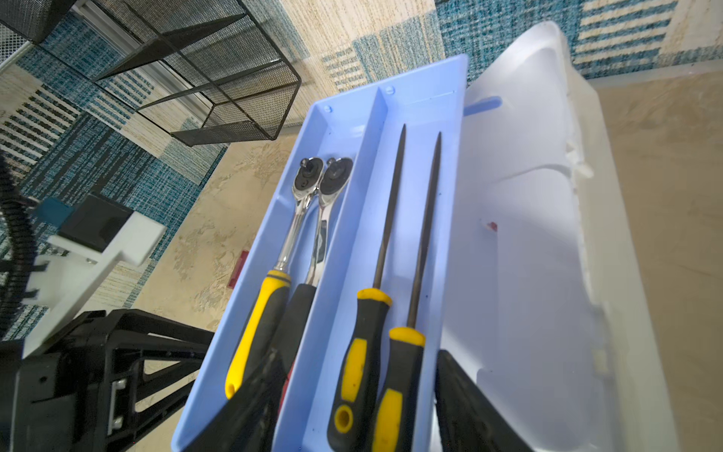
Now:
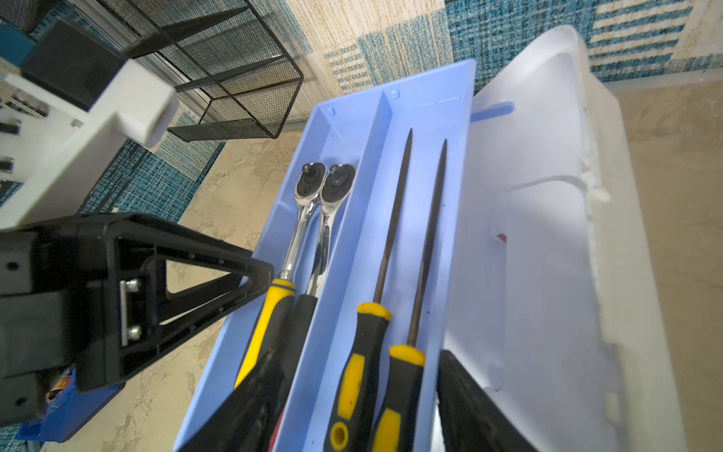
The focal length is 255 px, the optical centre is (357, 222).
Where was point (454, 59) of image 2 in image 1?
[446, 57]
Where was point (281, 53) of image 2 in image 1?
[279, 58]
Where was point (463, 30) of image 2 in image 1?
[454, 31]
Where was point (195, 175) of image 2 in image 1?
[198, 179]
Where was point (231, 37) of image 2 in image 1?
[231, 44]
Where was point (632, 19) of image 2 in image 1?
[619, 15]
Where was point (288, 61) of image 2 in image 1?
[286, 65]
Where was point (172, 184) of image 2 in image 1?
[175, 188]
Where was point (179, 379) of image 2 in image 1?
hidden
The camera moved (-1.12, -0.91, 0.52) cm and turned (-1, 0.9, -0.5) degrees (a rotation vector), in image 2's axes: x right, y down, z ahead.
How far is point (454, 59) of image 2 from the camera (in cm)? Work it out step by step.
In image 1: (446, 57)
Lens distortion: small, but non-square pixels can throw off triangulation
Depth: about 34.4 cm
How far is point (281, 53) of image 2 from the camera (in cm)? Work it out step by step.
In image 1: (279, 58)
Lens distortion: small, but non-square pixels can throw off triangulation
Depth: about 39.9 cm
